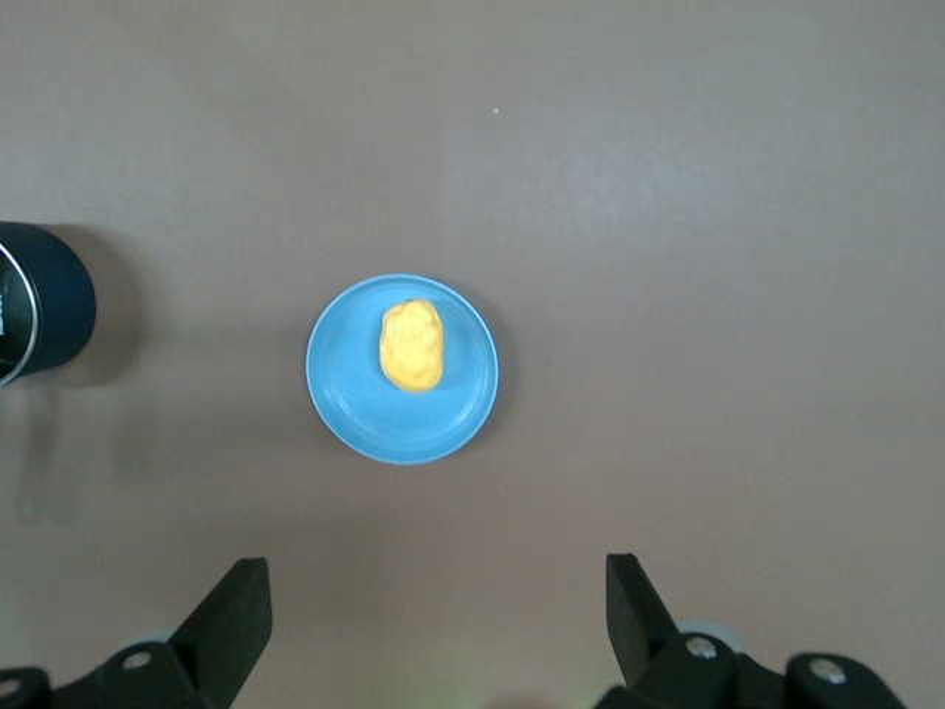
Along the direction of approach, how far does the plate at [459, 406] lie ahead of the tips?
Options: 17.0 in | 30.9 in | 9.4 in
17.0 in
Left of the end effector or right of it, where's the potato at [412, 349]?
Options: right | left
left
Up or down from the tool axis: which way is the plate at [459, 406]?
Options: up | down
down
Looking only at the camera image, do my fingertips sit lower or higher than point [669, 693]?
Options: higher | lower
higher
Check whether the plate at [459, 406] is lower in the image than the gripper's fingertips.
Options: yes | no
no
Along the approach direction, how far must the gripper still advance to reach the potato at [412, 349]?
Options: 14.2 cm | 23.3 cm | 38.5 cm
38.5 cm
